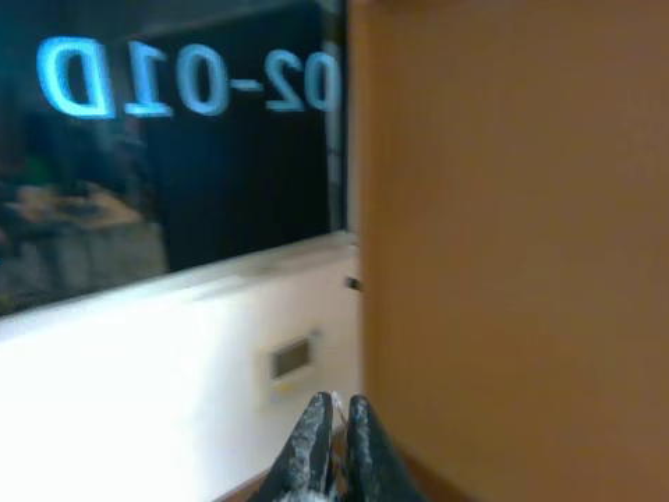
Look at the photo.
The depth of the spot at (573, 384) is 22.7 inches.
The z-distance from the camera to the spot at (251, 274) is 28.1 inches.
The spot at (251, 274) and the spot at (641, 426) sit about 21.9 inches from each other.
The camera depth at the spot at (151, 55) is 21.0 inches.
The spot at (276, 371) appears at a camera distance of 30.5 inches.
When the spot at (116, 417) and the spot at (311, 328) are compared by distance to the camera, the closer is the spot at (116, 417).
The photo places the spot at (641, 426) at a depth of 20.5 inches.
